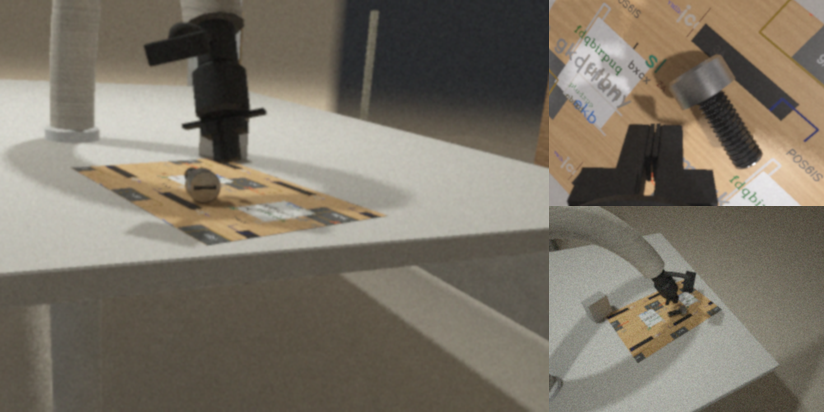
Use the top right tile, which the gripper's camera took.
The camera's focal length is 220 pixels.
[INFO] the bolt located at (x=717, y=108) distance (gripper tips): 3.9 cm
